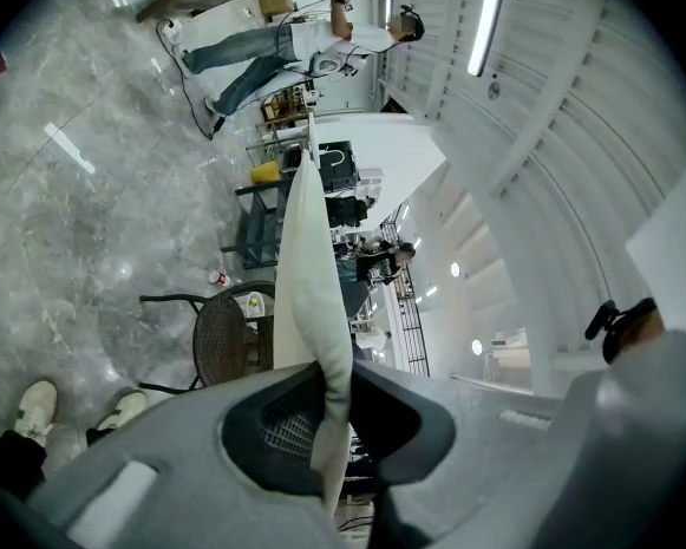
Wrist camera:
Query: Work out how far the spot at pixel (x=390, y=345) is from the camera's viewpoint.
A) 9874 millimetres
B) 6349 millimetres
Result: B
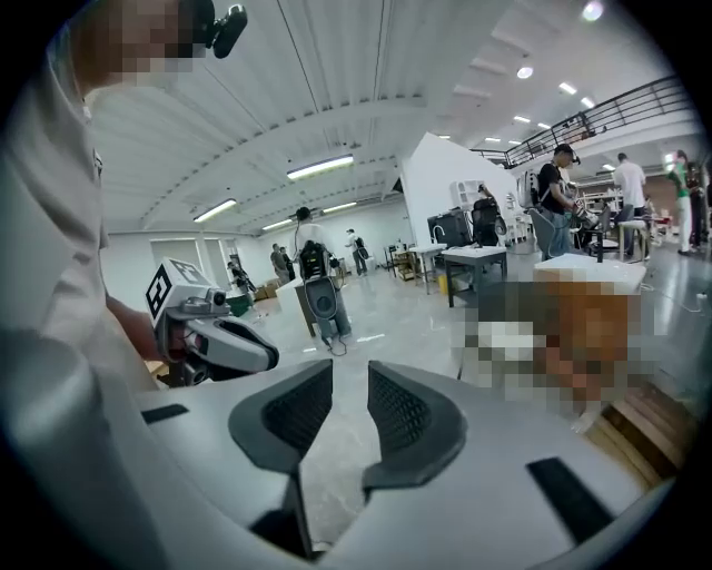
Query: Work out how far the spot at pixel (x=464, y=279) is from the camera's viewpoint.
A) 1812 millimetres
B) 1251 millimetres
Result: A
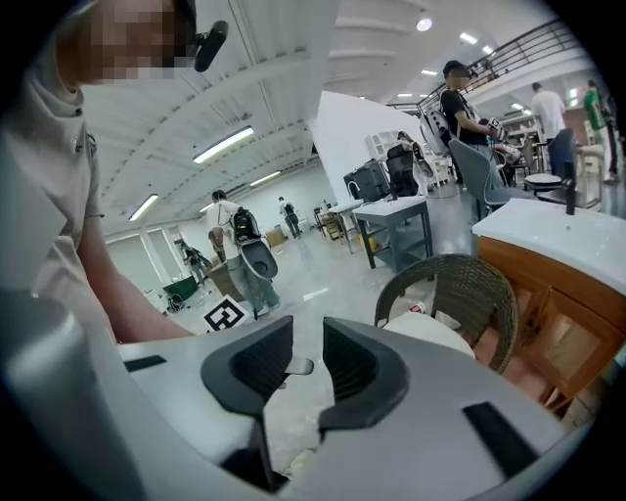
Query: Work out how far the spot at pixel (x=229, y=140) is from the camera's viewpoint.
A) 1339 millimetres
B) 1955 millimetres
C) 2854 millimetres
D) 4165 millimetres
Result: B
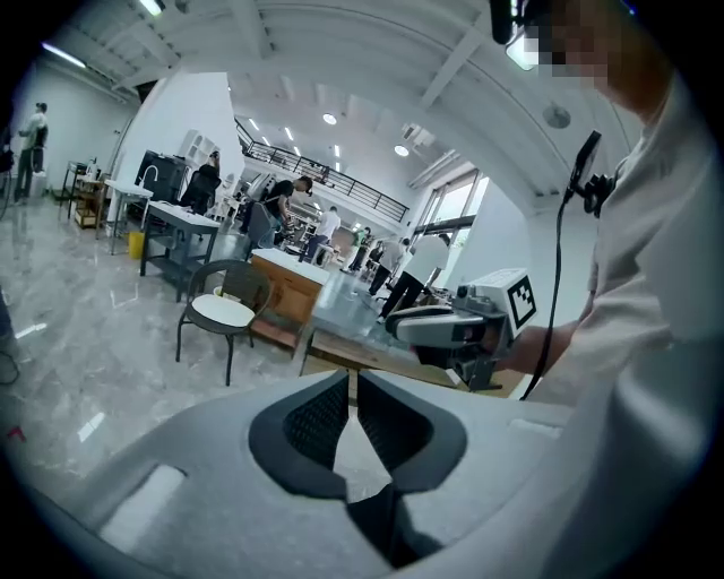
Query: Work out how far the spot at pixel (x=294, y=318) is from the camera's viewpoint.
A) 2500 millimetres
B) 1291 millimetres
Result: B
